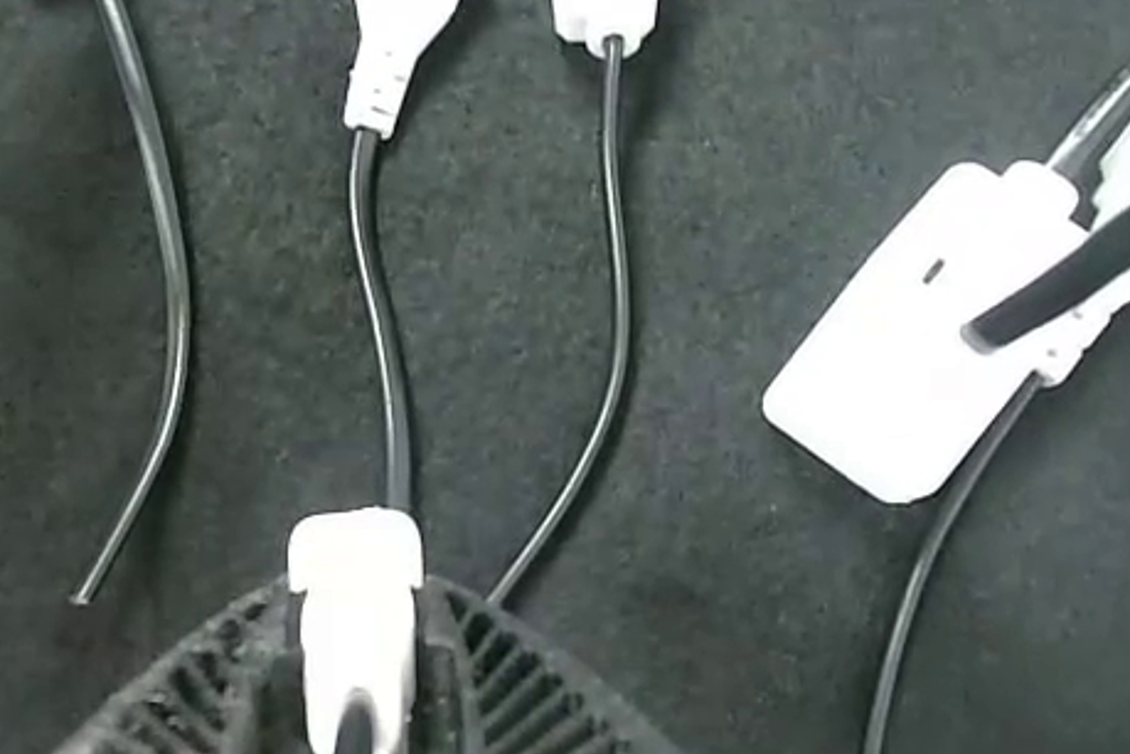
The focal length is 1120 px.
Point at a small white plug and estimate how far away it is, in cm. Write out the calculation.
Location: (358, 565)
Opposite edges: (301, 636), (414, 636)
Size in the image = 414 − 301 = 113 px
Physical size ≈ 1.3 cm
Depth = focal length × physical size / size in the image = 1120 × 1.3 / 113 = 12.9 cm
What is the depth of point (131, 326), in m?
0.207
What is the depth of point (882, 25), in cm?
20.7
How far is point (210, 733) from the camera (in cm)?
10.3
